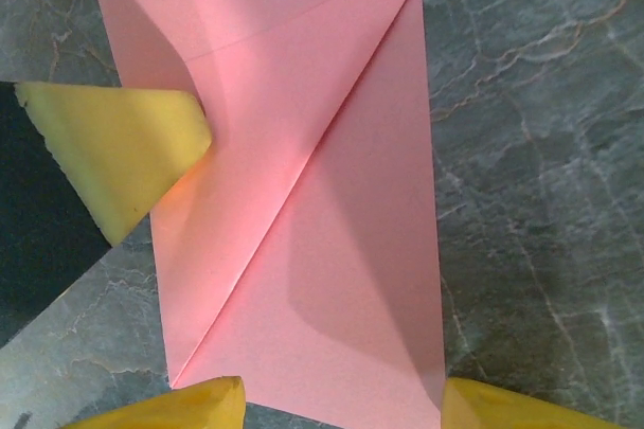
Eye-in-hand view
What distance lies between the paper located at 294,245 and the tips of the gripper? Roughly is fine. Say it as you would aloud.
four centimetres
